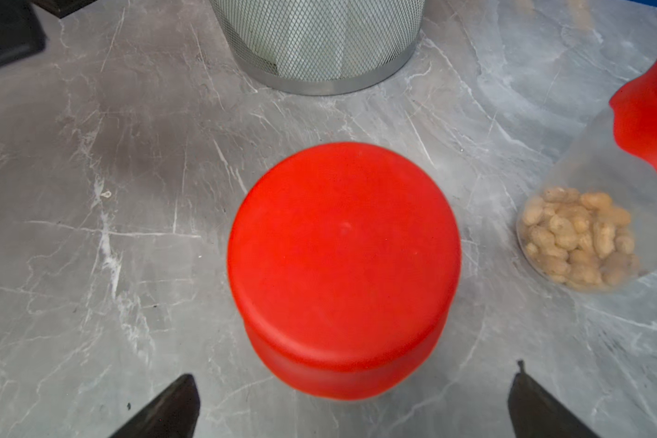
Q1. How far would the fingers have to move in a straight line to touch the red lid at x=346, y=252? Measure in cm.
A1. 4

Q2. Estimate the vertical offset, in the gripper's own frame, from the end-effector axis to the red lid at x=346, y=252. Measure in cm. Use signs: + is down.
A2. -4

